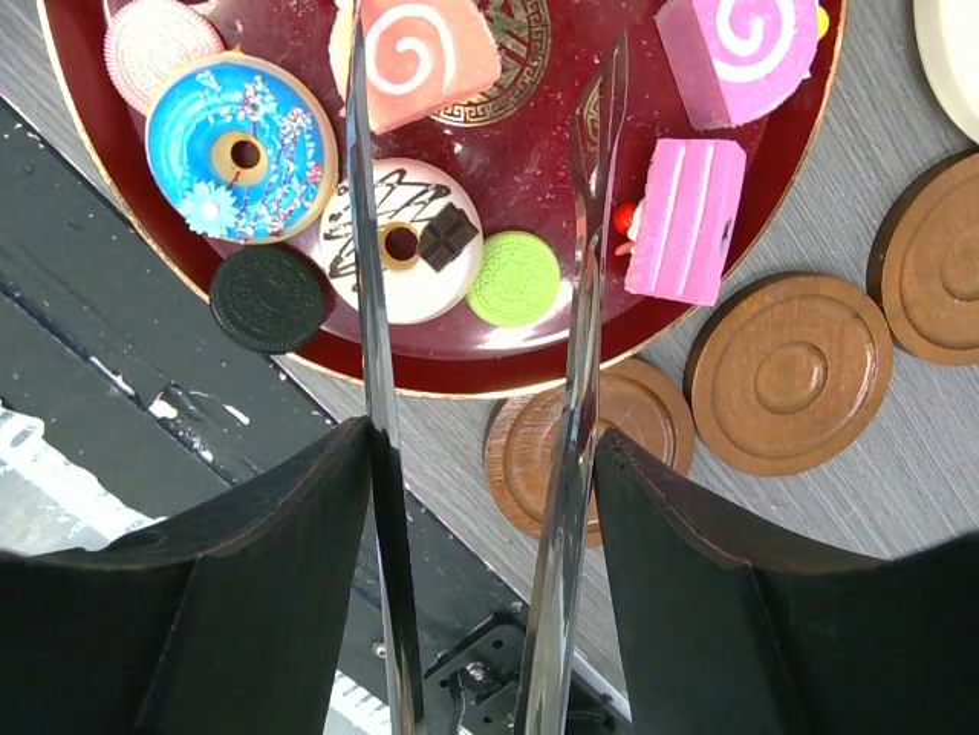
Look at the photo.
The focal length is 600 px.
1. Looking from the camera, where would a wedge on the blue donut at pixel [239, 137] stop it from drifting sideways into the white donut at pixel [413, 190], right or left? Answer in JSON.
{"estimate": "right"}
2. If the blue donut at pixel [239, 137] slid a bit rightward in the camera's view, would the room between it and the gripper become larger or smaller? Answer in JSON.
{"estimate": "smaller"}
